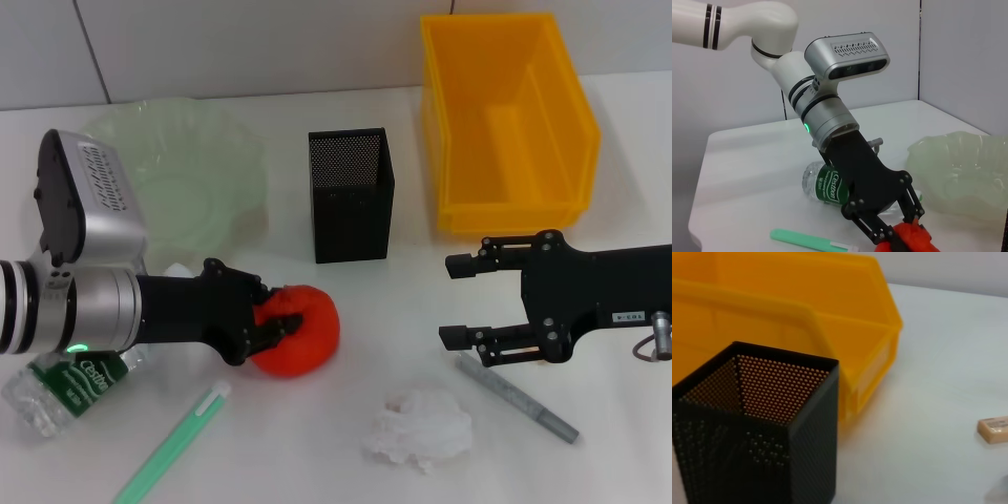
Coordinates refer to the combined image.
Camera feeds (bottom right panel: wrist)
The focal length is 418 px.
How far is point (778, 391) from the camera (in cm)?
27.2
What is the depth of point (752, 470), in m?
0.22
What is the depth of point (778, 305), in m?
0.30
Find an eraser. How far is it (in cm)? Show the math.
Pixel: (1001, 429)
Edges: (999, 416), (1002, 441)
Span in the image = √((1002 - 999)² + (441 - 416)²) = 25 px
Actual span ≈ 2.3 cm
Distance from the camera = focal length · actual span / span in the image = 418 · 2.3 / 25 = 38.5 cm
